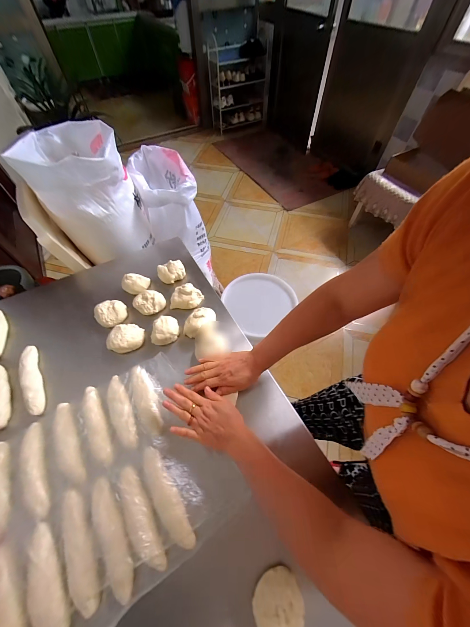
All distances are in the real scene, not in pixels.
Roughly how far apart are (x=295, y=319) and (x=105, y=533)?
18.76 inches

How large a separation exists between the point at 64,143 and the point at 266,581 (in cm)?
119.3

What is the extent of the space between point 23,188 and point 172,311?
0.600 metres

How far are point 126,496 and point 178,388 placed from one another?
0.634 ft

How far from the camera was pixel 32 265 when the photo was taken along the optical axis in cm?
155.9

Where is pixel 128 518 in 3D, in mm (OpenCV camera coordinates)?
(-177, 340, 397)

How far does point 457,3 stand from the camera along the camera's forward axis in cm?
145.1

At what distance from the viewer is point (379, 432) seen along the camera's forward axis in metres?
0.257

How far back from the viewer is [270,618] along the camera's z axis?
33.6 cm

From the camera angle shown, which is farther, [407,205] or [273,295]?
[407,205]

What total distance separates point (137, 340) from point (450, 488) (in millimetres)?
570

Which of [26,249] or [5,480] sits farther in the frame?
[26,249]

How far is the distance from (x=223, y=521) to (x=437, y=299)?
469 millimetres

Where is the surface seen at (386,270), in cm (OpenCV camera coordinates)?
(19.9, -5.6, 31.4)

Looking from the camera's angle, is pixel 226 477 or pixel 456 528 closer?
pixel 456 528

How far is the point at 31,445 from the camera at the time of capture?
0.464 meters

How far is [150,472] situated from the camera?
43.5cm

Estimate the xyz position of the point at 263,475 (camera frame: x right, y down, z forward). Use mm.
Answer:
(43, 246, 363)

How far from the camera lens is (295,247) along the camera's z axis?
1812 mm

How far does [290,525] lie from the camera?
1.001ft

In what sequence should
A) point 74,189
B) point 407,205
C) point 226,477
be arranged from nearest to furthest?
1. point 226,477
2. point 74,189
3. point 407,205

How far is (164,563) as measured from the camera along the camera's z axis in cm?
37.8

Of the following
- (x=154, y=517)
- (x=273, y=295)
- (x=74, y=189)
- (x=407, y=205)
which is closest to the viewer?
(x=154, y=517)
